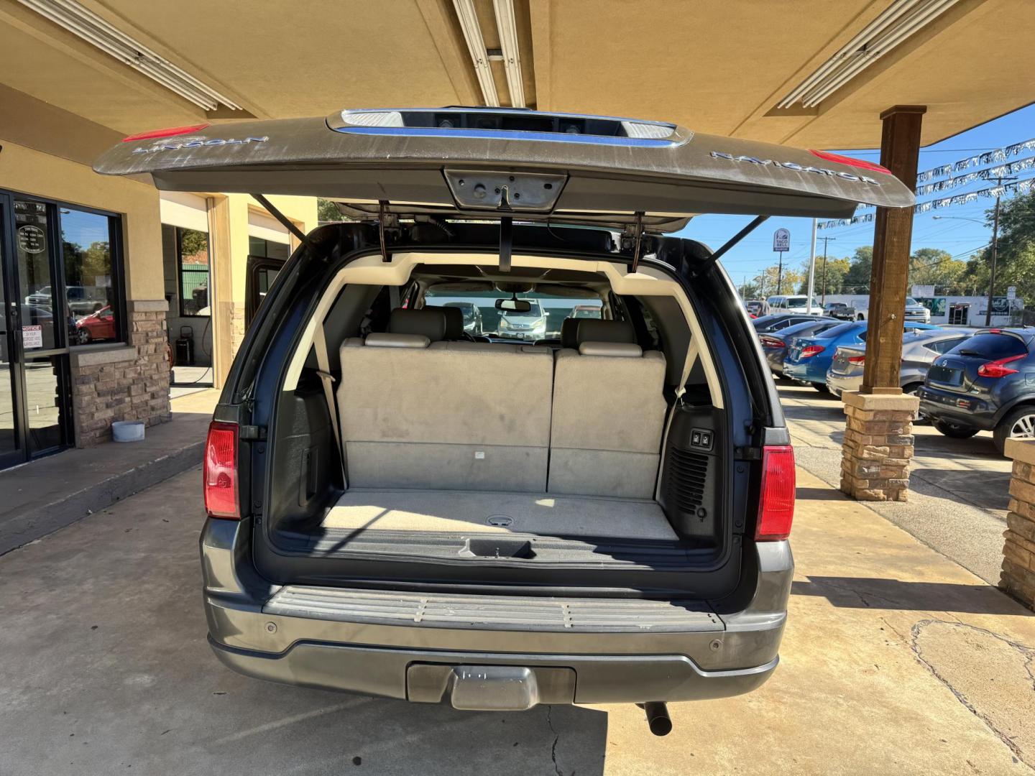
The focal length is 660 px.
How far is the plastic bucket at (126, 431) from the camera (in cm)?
662.5
